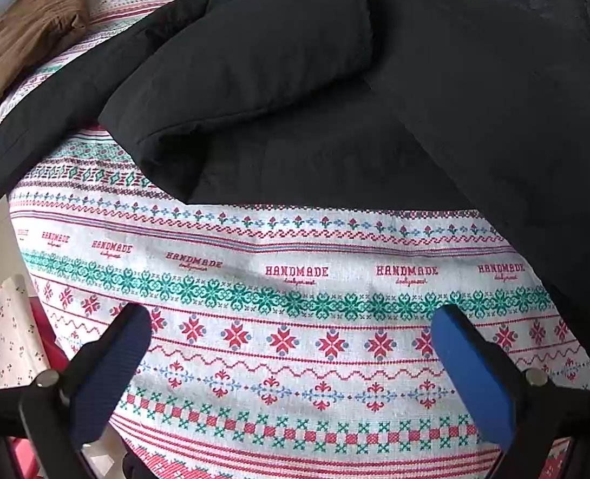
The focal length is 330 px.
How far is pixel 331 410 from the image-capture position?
0.563 ft

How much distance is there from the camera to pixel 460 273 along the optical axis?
0.639ft

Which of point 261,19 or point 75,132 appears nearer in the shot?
point 261,19

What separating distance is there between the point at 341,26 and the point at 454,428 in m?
0.26

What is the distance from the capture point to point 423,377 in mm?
172

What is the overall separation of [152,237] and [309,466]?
18.5 centimetres

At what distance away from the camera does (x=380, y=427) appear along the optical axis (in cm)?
16.2

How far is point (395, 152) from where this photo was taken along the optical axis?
0.21 m

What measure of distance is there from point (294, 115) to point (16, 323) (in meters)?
0.44

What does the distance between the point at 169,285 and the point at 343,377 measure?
0.407ft

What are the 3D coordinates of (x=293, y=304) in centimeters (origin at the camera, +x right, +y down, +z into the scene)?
(-0.1, 3.9, 19.9)

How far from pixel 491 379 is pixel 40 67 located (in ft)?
2.14

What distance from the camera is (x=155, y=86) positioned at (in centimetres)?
20.8

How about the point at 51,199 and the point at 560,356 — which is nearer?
the point at 560,356

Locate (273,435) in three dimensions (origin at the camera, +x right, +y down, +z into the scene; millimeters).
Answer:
(-12, 112, 165)

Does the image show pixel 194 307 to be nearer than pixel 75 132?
Yes

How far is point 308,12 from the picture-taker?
19.3 cm

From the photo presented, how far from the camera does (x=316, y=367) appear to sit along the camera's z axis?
0.604ft

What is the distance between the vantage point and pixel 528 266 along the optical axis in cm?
19.1

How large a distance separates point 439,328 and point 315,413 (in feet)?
0.33

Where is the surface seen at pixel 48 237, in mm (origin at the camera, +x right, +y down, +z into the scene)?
(-214, 2, 233)
